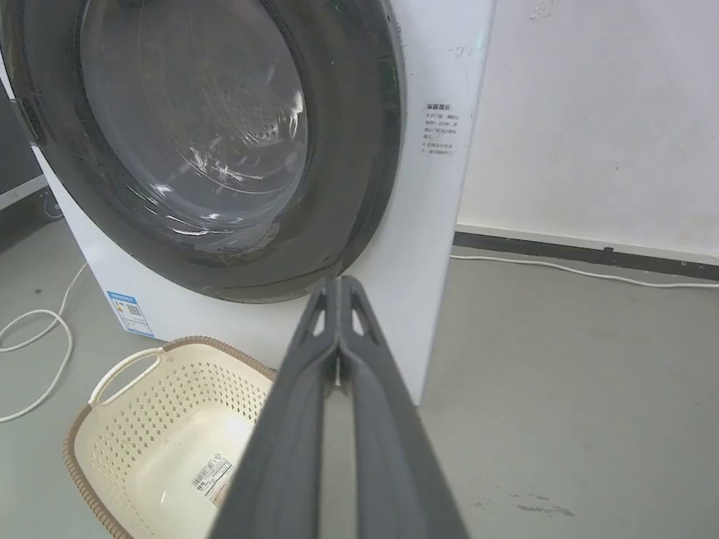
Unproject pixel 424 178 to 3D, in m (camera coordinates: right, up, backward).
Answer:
(0.065, 0.093, -0.379)

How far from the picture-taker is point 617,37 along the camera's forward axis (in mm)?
703

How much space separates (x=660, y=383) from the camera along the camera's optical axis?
2.265 ft

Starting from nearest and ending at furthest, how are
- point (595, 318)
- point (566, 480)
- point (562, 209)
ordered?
point (566, 480)
point (595, 318)
point (562, 209)

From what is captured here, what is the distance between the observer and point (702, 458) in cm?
58.0

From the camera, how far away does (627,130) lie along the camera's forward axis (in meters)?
0.789

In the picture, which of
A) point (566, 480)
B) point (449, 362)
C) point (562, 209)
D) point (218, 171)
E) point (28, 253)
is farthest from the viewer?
point (28, 253)

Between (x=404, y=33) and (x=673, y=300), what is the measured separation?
0.913 metres

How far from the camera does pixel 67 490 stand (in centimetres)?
51.1

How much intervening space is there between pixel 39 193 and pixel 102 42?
105.7cm

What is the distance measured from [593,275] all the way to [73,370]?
3.909 feet

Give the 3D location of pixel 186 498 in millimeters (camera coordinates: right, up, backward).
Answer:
(-251, -335, -509)

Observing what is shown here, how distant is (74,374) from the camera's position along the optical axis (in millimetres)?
679

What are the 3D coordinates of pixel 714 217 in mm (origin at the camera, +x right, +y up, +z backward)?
(792, 116, -847)

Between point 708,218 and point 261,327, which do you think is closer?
point 261,327

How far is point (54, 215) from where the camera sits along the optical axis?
1184 mm

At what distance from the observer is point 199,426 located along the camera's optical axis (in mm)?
600

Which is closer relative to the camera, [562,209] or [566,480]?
[566,480]

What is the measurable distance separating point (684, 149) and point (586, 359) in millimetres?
488

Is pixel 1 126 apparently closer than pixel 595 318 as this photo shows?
No

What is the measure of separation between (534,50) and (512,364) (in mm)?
625

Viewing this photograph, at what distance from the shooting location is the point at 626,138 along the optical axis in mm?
798

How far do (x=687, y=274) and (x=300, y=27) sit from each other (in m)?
1.064
